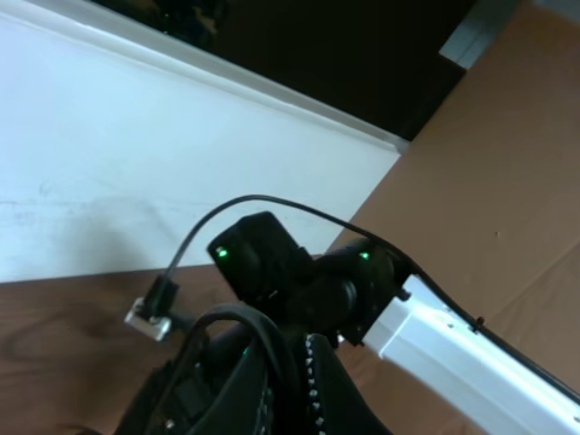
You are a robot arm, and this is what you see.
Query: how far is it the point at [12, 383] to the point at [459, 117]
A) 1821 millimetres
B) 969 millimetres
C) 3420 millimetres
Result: B
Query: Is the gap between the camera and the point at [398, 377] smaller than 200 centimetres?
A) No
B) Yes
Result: B
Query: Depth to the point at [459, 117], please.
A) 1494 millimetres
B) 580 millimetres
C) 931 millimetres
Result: C
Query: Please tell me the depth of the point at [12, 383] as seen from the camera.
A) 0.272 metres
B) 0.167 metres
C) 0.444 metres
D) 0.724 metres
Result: C
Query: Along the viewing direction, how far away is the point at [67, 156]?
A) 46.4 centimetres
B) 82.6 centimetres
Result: A
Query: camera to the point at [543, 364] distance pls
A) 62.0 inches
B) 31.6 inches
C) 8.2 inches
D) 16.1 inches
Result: B
